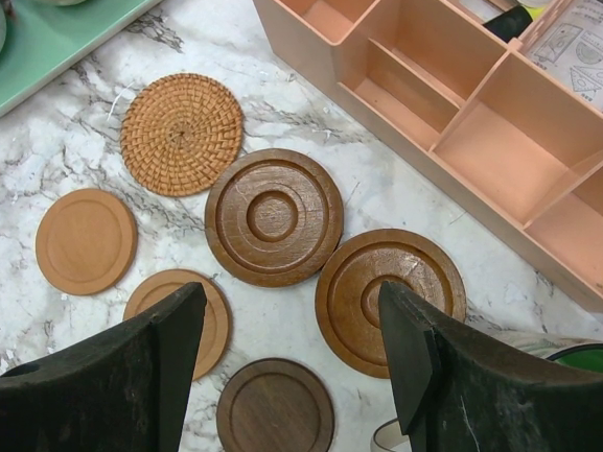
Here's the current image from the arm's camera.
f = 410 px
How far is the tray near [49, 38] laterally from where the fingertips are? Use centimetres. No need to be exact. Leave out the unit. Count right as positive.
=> -23
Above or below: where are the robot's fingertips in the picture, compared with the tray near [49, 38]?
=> below
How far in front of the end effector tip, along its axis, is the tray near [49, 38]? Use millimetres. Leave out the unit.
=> 299
